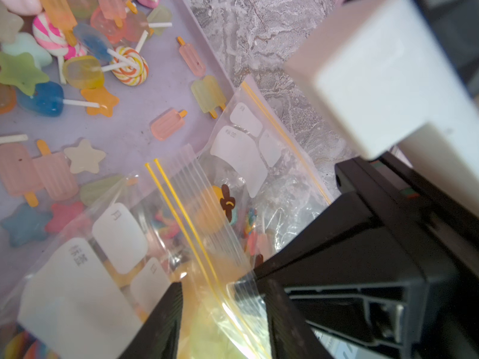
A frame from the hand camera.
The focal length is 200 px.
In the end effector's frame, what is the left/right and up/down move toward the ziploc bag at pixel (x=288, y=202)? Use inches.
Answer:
2.5 in to the right and 1.0 in down
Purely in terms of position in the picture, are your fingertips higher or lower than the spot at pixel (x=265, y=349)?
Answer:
higher
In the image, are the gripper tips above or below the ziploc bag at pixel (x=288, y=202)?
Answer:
below
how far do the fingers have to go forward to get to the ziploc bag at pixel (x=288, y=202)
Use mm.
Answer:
107 mm
